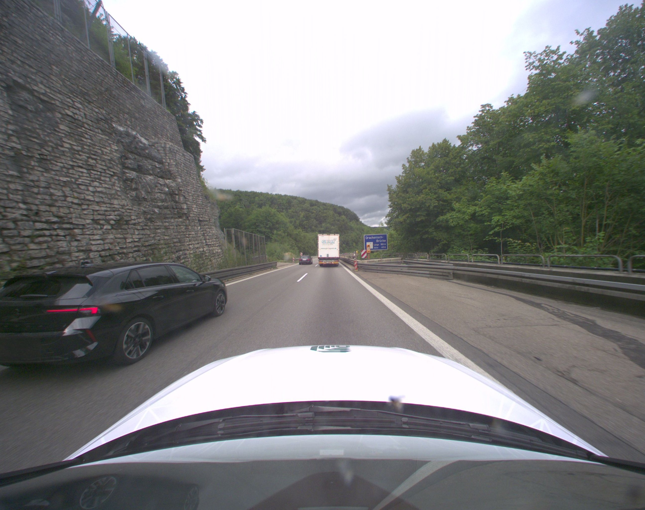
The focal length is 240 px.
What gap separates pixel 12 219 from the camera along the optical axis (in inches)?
238

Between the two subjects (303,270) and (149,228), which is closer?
(149,228)

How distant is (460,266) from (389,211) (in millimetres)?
14303

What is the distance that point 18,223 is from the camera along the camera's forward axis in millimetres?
6174

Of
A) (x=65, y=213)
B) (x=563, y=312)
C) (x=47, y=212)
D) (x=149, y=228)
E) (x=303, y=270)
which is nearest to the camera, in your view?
(x=563, y=312)

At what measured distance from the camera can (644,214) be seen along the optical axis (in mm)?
8528

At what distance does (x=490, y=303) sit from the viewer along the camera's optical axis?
6784 mm

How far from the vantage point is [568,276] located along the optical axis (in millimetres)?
6446

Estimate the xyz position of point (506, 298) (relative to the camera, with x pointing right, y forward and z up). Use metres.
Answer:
(5.33, 7.16, -1.33)

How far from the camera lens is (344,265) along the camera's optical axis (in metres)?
31.3

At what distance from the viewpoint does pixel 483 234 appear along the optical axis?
65.6ft

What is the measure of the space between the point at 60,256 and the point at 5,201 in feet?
5.57

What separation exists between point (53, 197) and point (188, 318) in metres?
6.51

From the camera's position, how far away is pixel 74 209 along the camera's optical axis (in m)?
7.70

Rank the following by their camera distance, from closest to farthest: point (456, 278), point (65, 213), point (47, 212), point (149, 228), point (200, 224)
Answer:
1. point (47, 212)
2. point (65, 213)
3. point (149, 228)
4. point (456, 278)
5. point (200, 224)

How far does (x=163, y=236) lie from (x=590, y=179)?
19.1m

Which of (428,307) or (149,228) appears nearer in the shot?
(428,307)

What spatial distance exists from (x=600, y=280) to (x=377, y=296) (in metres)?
5.45

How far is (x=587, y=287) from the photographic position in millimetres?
5746

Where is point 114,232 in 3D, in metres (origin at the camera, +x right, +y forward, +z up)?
(-7.90, 8.95, 0.77)

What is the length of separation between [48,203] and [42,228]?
0.83 meters

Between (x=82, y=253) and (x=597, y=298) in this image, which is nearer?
(x=597, y=298)

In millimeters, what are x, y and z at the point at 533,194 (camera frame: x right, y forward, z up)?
(11212, 13105, 3149)
